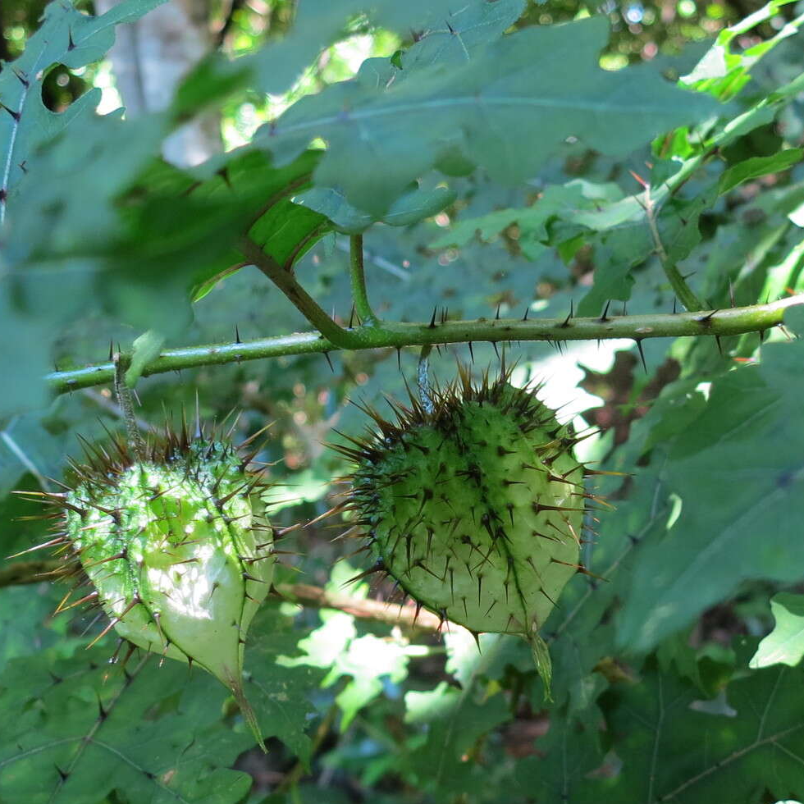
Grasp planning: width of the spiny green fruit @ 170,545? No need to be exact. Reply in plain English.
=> Roughly 4 cm.
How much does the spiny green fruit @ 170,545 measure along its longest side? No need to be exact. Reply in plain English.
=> Best guess, 6 cm.
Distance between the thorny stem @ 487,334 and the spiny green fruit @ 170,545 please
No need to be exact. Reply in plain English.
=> Straight line: 7 cm.
